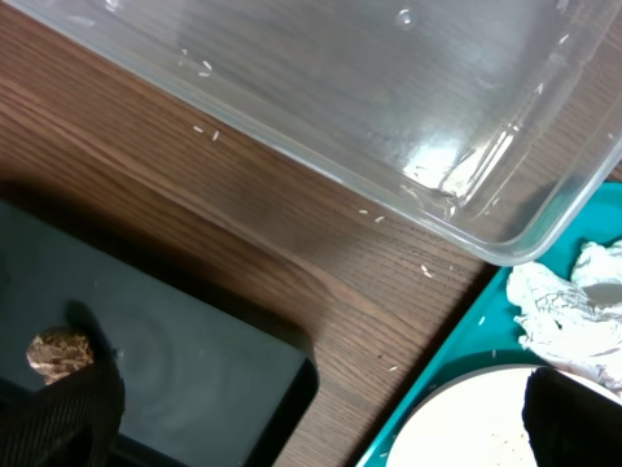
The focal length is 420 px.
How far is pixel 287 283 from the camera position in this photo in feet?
0.975

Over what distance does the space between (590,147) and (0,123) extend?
34.7 centimetres

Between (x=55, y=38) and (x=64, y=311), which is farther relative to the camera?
(x=64, y=311)

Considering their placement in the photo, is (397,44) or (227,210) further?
(227,210)

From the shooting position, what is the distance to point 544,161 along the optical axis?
262mm

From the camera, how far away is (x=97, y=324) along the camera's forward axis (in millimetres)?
315

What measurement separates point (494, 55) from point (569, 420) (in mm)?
234

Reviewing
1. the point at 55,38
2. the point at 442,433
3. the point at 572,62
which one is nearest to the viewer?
the point at 572,62

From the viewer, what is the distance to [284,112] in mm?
269

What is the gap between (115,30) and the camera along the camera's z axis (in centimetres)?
26.7

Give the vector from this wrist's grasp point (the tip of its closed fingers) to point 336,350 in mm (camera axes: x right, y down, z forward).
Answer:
(16, 51, 211)

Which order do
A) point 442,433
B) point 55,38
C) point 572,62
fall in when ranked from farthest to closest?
point 442,433 → point 55,38 → point 572,62

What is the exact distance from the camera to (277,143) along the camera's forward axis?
272 mm

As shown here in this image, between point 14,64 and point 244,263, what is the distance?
198mm

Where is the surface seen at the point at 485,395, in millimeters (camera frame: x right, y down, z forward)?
(124, 114, 292)

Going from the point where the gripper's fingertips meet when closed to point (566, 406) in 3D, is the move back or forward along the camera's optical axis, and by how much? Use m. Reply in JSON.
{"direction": "back", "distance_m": 0.017}

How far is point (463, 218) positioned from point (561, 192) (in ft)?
0.347

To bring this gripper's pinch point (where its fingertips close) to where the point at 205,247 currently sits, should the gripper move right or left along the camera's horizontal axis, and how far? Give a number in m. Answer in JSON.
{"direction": "left", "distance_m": 0.076}

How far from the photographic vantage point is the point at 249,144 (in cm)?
27.8

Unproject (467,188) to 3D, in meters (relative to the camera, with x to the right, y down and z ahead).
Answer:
(0.102, -0.029, 0.270)

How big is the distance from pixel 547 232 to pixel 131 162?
0.827 feet

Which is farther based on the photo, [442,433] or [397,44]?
[442,433]

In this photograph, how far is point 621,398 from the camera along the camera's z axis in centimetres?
28.1

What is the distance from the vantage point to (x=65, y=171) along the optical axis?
29.2cm

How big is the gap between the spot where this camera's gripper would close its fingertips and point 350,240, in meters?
0.195

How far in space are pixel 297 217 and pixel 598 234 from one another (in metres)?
0.196

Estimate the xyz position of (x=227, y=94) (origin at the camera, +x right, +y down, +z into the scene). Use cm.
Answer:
(-5.3, -8.9, 27.0)
